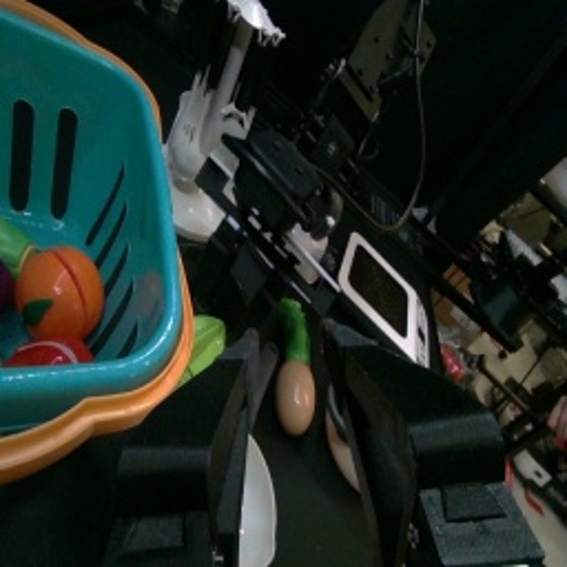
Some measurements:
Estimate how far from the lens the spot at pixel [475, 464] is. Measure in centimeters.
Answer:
Roughly 7.1 cm from the viewpoint.
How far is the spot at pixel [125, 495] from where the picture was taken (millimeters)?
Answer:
Close to 68 mm.
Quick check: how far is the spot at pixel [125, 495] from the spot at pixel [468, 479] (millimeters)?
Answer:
Around 70 mm.
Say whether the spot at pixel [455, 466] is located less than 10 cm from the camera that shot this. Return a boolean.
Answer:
true
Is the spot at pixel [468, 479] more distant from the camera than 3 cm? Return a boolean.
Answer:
true
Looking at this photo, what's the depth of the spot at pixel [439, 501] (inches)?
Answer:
Depth: 2.8 in.
